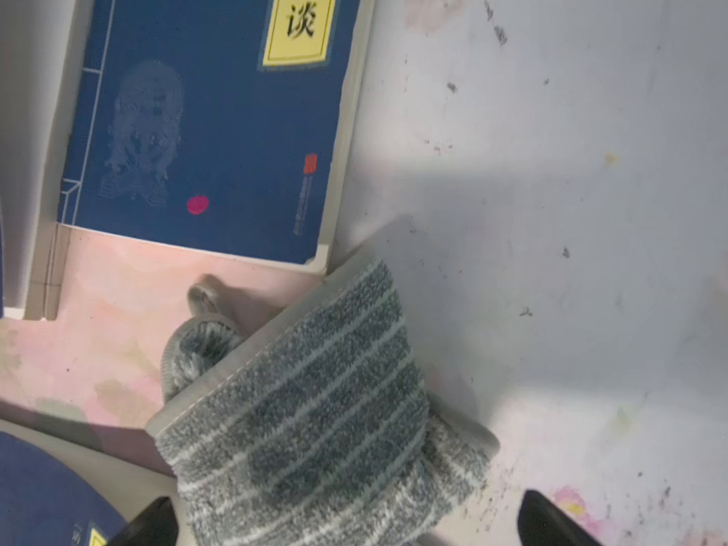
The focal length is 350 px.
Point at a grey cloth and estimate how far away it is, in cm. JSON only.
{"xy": [299, 418], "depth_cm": 12.0}
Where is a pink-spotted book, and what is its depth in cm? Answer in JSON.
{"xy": [215, 126], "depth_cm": 15.7}
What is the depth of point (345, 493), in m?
0.12
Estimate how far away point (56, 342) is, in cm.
17.3
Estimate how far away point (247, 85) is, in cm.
15.5
